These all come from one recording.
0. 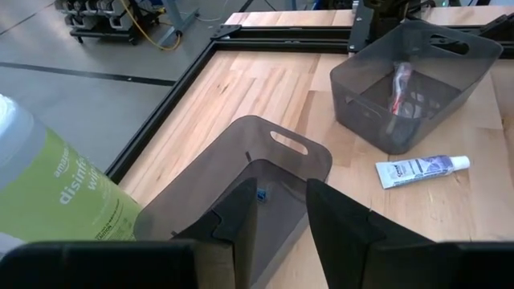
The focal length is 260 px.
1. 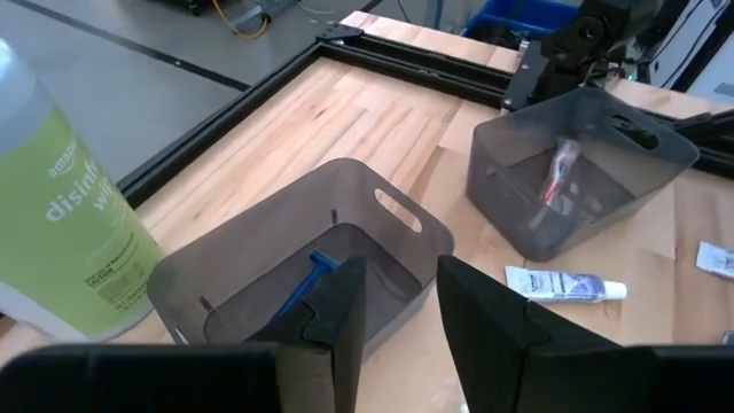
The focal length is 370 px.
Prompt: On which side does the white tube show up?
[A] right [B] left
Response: A

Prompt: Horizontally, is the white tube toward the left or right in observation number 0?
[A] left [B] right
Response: B

